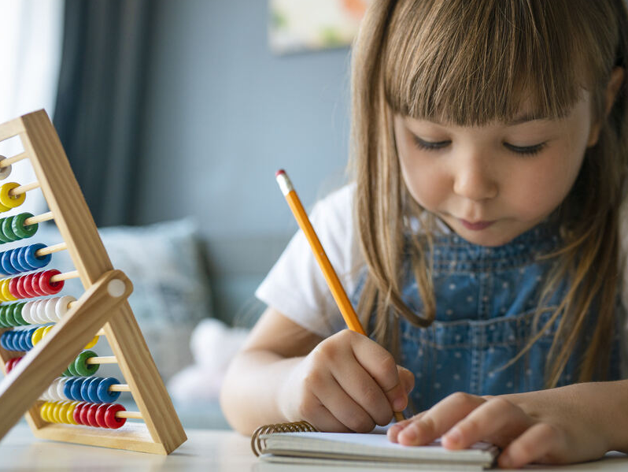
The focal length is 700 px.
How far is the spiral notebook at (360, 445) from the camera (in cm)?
46.3
